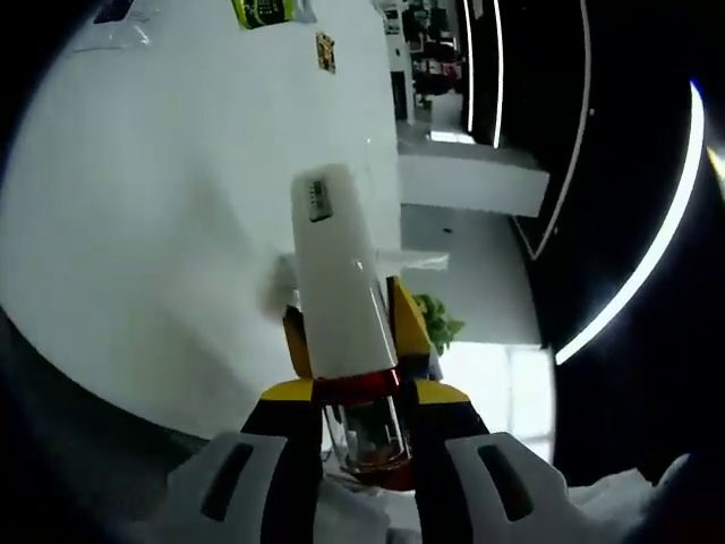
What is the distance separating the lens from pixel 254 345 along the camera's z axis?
0.599ft

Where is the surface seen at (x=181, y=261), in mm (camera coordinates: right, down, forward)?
(-107, -6, 109)

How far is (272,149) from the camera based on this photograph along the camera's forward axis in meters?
0.18

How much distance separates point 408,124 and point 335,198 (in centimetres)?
233.5

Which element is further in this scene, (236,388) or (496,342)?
(496,342)

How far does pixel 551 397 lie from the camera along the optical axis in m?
1.88

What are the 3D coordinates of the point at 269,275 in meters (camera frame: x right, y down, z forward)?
(-0.087, 0.003, 0.201)

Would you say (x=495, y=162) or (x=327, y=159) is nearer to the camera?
(x=327, y=159)

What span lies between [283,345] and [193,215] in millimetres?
162

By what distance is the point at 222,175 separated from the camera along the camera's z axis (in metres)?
0.13

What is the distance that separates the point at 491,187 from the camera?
2.61 meters

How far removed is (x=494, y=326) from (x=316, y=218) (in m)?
2.95

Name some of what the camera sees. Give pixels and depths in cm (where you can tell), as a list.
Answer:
- green plant [437, 322]: 109.2 cm
- white skincare tube [335, 278]: 10.6 cm
- white table [146, 204]
- green packet [263, 9]
- white counter [170, 170]
- small yellow tag [326, 50]

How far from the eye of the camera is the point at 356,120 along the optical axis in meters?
0.40

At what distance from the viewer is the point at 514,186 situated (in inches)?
97.99

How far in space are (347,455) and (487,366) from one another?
2.74 metres

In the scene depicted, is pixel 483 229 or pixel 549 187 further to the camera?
pixel 483 229

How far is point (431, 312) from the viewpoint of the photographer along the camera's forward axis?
44.45 inches
